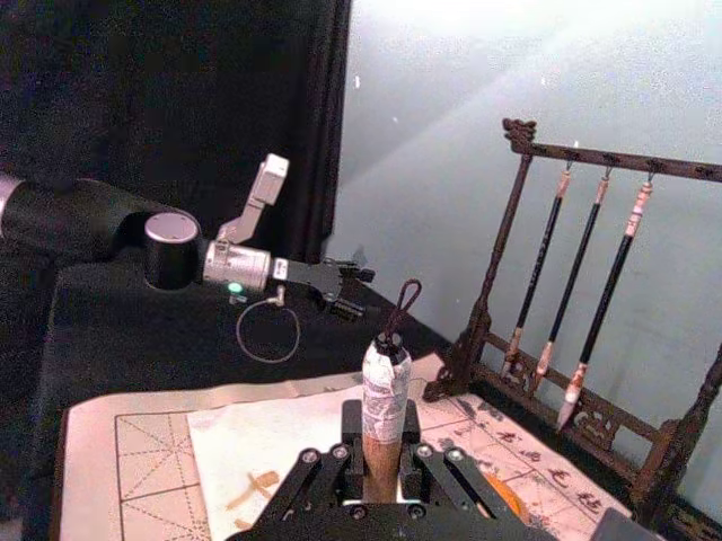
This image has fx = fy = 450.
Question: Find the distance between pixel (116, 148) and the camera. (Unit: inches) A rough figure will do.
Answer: The camera is 36 in from pixel (116, 148).

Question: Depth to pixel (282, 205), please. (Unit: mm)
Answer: Its depth is about 1158 mm.

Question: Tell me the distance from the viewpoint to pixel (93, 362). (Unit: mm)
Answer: Maybe 547 mm.

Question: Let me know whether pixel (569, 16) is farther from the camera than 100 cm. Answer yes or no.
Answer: no

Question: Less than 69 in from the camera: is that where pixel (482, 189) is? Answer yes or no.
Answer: yes

